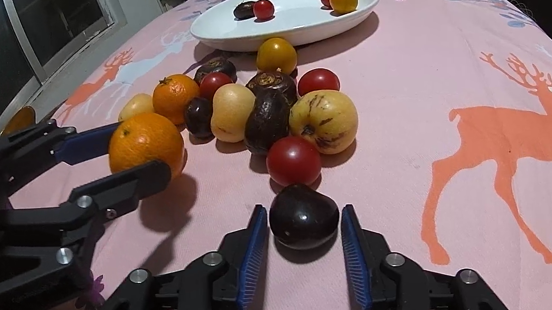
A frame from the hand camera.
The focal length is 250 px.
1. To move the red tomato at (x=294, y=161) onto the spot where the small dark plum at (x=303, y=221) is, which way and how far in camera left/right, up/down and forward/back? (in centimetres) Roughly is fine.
0 to the right; 2 down; 3 back
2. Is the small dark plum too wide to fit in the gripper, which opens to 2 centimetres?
yep
